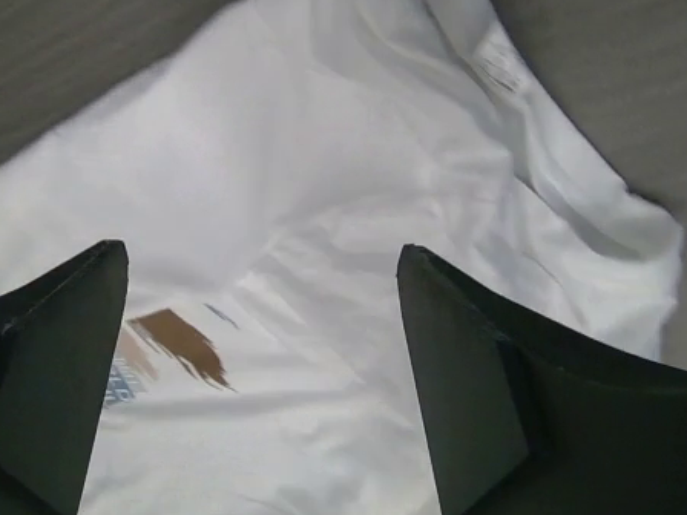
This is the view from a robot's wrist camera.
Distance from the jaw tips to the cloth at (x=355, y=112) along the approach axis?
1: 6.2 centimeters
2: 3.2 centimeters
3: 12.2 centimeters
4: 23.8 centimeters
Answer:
3: 12.2 centimeters
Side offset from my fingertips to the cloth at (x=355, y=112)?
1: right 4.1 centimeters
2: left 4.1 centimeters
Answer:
1: right 4.1 centimeters
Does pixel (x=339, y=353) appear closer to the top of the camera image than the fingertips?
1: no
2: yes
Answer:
1: no
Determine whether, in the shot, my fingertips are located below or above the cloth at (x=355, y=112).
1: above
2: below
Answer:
2: below
